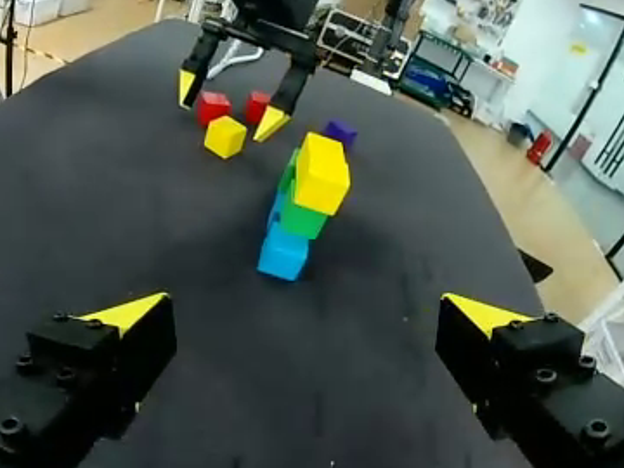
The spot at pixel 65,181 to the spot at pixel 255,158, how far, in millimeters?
204mm

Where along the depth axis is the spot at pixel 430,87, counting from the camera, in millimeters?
3912mm

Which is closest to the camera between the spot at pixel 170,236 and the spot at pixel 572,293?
The spot at pixel 170,236

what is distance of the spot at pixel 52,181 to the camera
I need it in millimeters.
250mm

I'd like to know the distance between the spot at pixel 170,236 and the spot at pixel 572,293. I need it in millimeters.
2564mm

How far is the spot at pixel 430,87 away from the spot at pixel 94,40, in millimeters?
3573mm

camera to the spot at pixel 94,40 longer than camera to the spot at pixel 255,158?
Yes

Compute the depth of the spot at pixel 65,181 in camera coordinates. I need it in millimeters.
257mm

